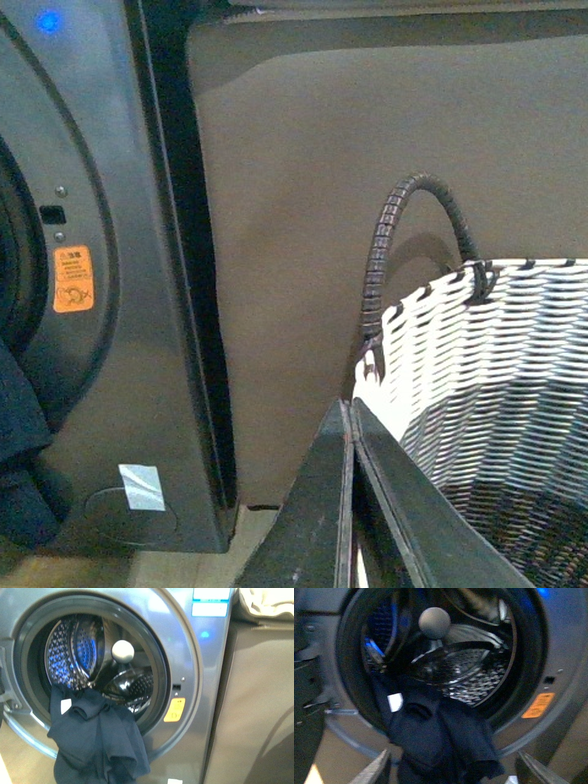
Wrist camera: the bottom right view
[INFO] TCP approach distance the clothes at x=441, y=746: 29.2 centimeters
